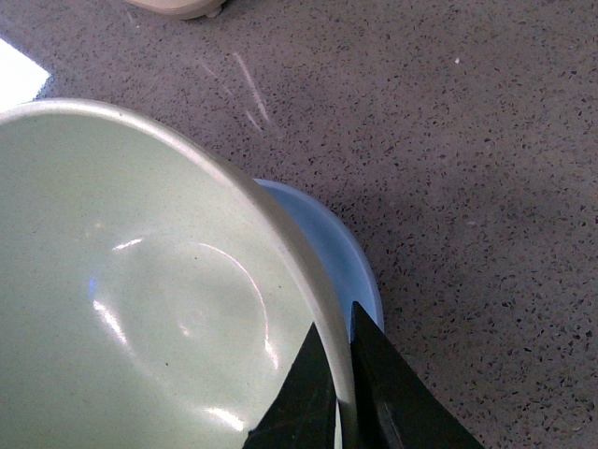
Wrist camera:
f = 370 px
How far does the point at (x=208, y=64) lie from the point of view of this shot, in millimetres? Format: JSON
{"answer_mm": 279}

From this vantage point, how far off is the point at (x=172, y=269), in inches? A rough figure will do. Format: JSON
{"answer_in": 6}

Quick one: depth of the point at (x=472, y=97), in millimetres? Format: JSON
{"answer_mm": 216}

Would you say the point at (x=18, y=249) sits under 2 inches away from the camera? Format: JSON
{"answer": false}

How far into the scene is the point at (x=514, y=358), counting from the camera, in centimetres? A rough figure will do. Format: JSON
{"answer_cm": 18}

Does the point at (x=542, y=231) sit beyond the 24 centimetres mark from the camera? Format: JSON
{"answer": false}

